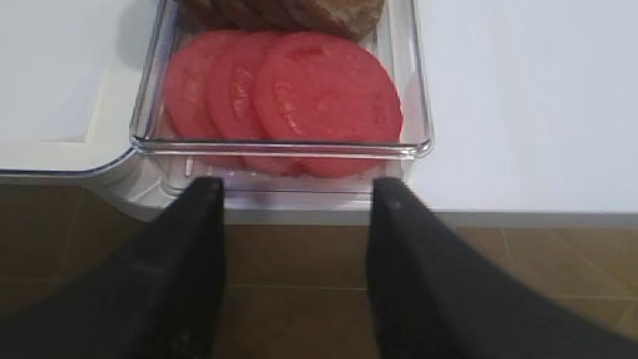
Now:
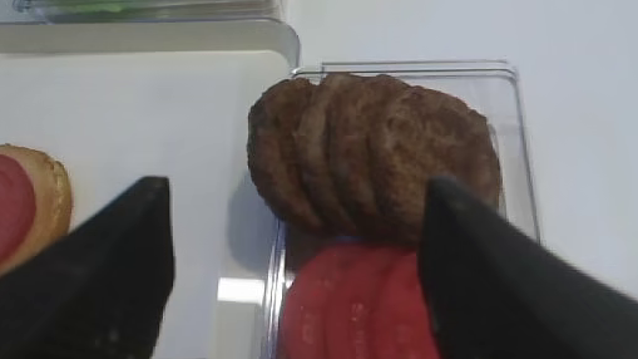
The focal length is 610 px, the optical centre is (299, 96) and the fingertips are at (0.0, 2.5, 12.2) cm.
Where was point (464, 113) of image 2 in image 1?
out of view
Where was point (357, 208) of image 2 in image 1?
out of view
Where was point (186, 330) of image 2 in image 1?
[65, 117]
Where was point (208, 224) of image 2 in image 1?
[96, 33]
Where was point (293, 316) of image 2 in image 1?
[176, 80]
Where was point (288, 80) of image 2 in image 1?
out of view
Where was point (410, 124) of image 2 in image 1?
out of view
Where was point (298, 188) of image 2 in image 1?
out of view
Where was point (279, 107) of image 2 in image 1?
out of view
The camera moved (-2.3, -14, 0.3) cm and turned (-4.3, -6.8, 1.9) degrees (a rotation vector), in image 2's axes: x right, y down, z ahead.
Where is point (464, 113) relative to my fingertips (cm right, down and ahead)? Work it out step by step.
Match in image 1: out of view, so can't triangulate
Depth ≈ 35.3 cm
Right of the camera = (x - centre x) × depth / focal length = (464 - 299) × 35.3 / 610 = 9.5 cm
Down from the camera = (y - centre y) × depth / focal length = (113 - 96) × 35.3 / 610 = 1.0 cm
Offset = (right, down, depth) - fingertips = (9.5, 1.0, 35.3) - (0.0, 2.5, 12.2) = (9.5, -1.5, 23.1) cm
Is that point where the fingertips would close? no
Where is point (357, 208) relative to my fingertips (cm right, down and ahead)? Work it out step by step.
Match in image 1: out of view, so can't triangulate
Depth ≈ 31.2 cm
Right of the camera = (x - centre x) × depth / focal length = (357 - 299) × 31.2 / 610 = 3.0 cm
Down from the camera = (y - centre y) × depth / focal length = (208 - 96) × 31.2 / 610 = 5.7 cm
Offset = (right, down, depth) - fingertips = (3.0, 5.7, 31.2) - (0.0, 2.5, 12.2) = (3.0, 3.2, 19.0) cm
Is that point where the fingertips would close? no
